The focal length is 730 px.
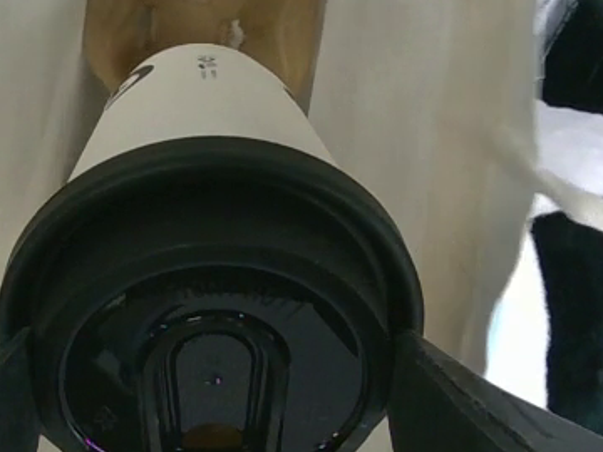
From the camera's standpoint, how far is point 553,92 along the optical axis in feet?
1.916

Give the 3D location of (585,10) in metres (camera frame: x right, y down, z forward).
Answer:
(0.223, -0.170, 0.609)

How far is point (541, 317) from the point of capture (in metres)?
0.411

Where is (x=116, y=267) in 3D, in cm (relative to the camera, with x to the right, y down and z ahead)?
(-3.2, 0.7, 12.1)

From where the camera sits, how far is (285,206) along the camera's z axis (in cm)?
13.1

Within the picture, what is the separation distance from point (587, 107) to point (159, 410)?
1.603ft

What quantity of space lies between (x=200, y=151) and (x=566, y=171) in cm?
36.2

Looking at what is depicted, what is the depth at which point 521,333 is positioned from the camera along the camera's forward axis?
1.348 feet

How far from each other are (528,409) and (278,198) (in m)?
0.055

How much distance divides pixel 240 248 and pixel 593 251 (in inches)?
13.65

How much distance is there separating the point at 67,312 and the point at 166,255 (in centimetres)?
2.1

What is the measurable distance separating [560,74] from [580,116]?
0.277 feet

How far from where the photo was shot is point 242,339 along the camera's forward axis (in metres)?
0.132

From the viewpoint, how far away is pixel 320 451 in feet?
0.476

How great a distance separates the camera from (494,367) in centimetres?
41.8

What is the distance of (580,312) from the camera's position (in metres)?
0.420

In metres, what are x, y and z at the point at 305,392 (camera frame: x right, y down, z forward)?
(0.000, 0.032, 0.139)

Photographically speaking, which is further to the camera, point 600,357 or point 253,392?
point 600,357

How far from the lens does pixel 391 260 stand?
140mm
